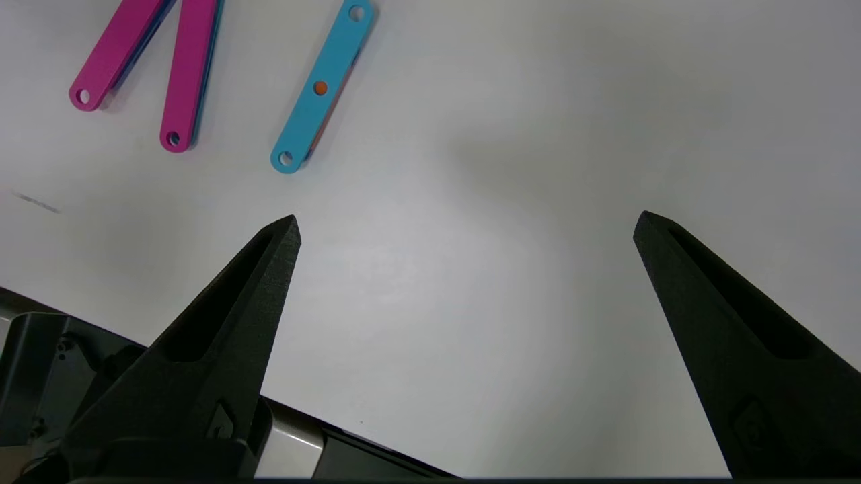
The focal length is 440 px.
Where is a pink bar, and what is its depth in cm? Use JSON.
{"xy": [121, 34], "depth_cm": 28.0}
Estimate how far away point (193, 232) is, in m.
0.312
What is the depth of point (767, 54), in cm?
26.6
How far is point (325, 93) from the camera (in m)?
0.278
